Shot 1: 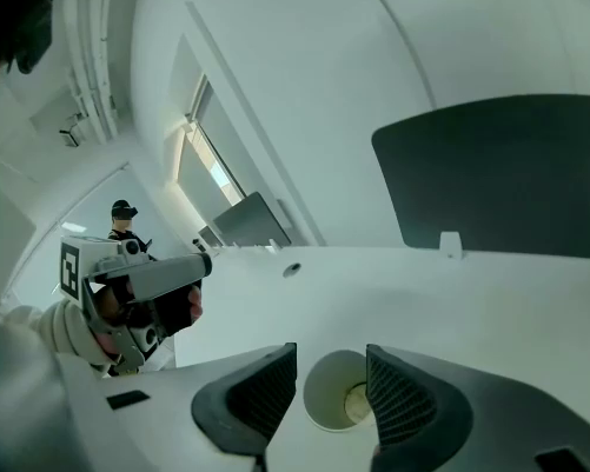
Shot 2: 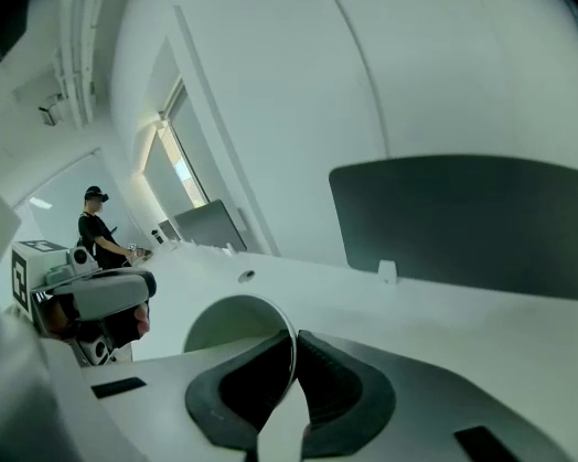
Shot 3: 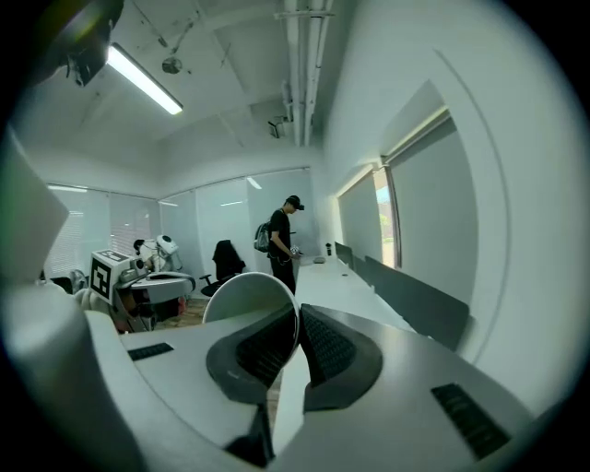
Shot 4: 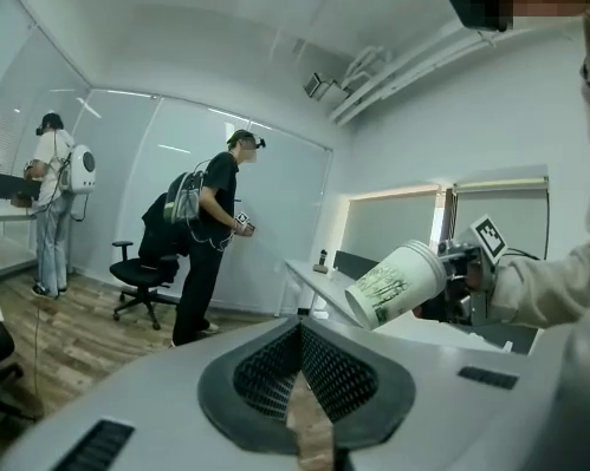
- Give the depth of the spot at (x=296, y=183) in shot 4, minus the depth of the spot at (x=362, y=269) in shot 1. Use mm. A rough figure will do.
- 1756 mm
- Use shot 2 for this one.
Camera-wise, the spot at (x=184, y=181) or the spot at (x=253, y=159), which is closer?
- the spot at (x=253, y=159)
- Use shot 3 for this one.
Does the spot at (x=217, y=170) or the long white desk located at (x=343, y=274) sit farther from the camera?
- the spot at (x=217, y=170)
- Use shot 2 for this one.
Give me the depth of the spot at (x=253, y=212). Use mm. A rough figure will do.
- 651 mm
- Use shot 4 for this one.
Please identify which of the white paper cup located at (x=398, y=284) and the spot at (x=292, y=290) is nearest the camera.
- the white paper cup located at (x=398, y=284)
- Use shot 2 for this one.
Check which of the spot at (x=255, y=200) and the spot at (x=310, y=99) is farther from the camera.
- the spot at (x=255, y=200)
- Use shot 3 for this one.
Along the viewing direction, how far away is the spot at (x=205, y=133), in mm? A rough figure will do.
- 2131 mm
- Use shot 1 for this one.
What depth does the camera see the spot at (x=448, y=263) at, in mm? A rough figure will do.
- 257 mm
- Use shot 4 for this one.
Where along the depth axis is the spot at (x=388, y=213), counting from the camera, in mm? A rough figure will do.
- 1710 mm
